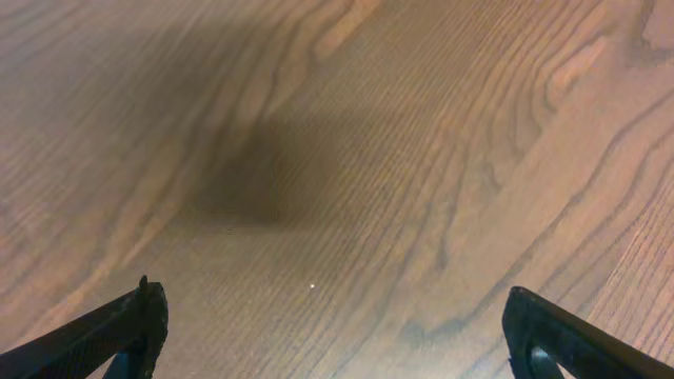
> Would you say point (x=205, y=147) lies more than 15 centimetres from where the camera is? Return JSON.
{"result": true}
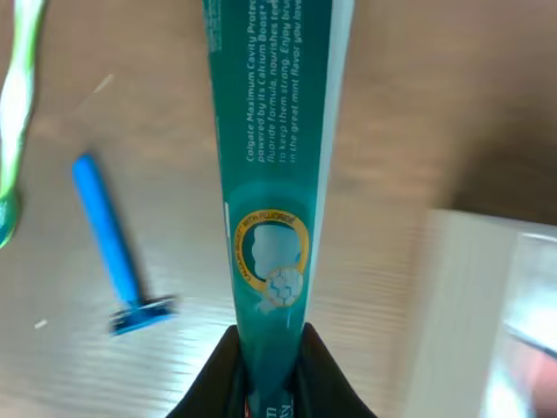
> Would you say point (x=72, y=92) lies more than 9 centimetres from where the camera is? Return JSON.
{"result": true}
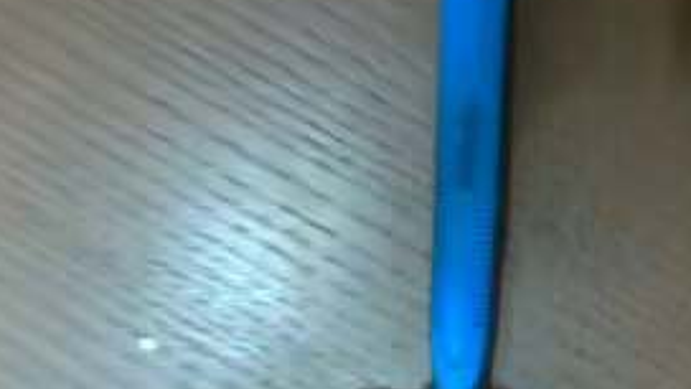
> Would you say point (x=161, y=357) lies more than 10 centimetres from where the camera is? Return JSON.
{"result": true}
